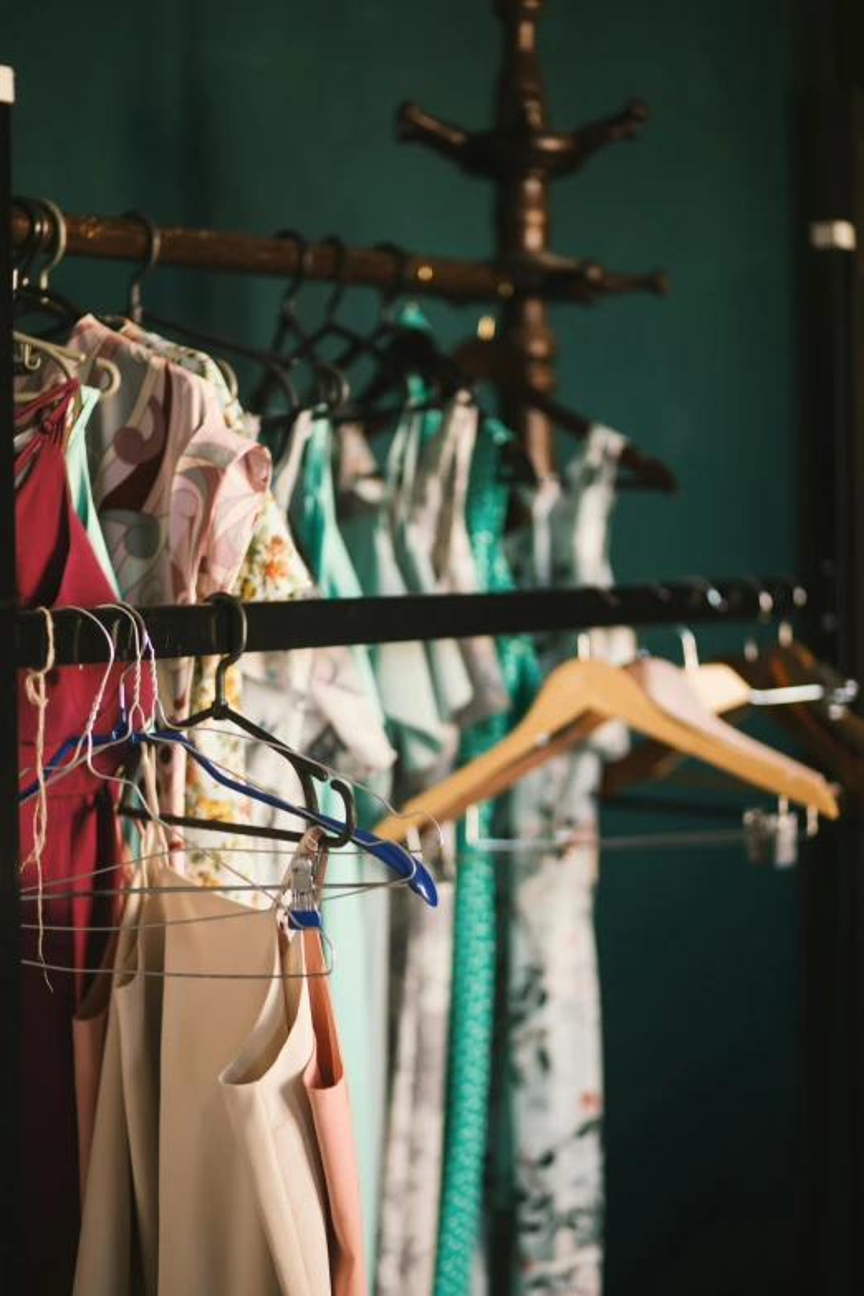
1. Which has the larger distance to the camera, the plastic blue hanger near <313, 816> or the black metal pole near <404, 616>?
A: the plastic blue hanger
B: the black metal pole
B: the black metal pole
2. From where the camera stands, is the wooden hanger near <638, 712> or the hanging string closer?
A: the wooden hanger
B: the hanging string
B: the hanging string
